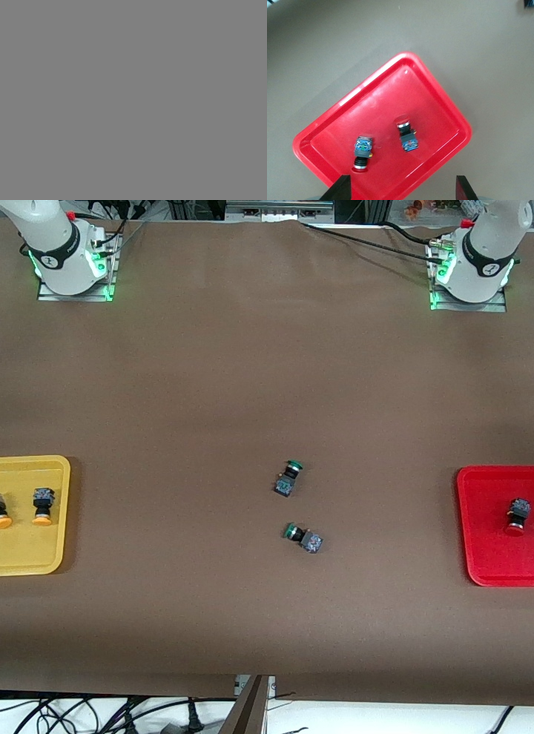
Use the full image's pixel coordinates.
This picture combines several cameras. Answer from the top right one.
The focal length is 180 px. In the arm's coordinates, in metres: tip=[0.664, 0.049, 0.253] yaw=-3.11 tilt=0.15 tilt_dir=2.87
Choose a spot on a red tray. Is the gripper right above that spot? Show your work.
Red tray: pixel (418, 92)
Going straight down, the gripper lands at: (395, 124)
Offset right in the image ≈ 0.058 m
Offset up in the image ≈ 0.074 m
Image right, in the arm's axes = (cos(yaw), sin(yaw)) = (cos(-3.11), sin(-3.11)) = (-1.000, -0.032)
Image up, in the arm's axes = (-sin(yaw), cos(yaw)) = (0.032, -1.000)
Move = offset right × image right + offset up × image up = 0.058 × (-1.000, -0.032) + 0.074 × (0.032, -1.000) = (-0.056, -0.076) m
New position = tip + move = (0.664, 0.049) + (-0.056, -0.076) = (0.608, -0.027) m
Distance to move = √((-0.056)² + (-0.076)²) = 0.094 m
Lined up (within 0.02 m)? 0.094 ≥ 0.02, so no
